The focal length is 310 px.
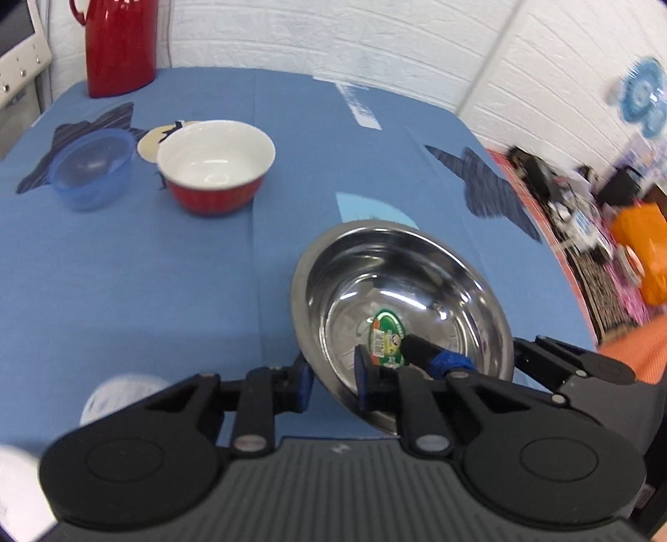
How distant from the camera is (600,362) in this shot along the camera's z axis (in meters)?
0.14

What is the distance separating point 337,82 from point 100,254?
53.1cm

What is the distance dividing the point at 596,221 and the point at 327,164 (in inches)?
35.37

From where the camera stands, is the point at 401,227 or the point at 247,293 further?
the point at 247,293

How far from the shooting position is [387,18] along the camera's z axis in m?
0.44

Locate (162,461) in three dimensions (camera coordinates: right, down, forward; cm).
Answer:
(-3.7, 3.8, 4.7)

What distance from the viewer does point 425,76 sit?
0.57 metres

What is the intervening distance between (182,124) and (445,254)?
363 mm

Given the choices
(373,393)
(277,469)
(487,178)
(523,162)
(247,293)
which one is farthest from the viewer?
(523,162)

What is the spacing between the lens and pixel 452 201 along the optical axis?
1.310 feet

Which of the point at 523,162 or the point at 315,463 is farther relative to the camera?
the point at 523,162

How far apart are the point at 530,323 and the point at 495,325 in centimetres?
18.5

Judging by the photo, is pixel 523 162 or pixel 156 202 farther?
pixel 523 162

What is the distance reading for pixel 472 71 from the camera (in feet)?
1.83

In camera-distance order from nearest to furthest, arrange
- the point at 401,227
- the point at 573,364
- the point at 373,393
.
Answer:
the point at 373,393, the point at 573,364, the point at 401,227

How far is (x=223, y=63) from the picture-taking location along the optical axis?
46.7cm

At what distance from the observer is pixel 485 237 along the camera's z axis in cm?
37.9

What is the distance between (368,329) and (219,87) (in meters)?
0.47

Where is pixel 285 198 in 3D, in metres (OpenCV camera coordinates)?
(-0.060, -0.080, 0.307)

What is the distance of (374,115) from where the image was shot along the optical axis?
48.7 centimetres

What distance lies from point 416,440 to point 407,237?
0.514 feet

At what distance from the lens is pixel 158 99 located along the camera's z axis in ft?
1.17

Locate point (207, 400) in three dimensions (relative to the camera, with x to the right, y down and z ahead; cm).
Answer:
(-3.9, 3.5, 7.8)
